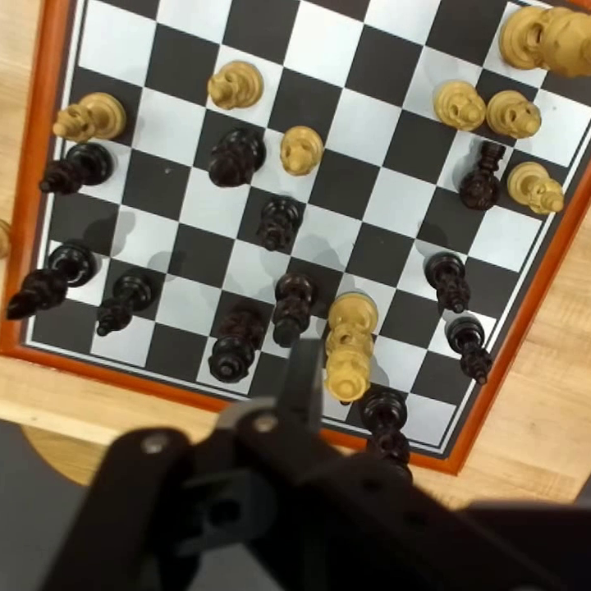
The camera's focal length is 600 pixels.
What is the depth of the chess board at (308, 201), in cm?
40.5
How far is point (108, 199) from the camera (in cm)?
40.0
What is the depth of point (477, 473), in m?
0.520
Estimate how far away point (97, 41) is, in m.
0.363
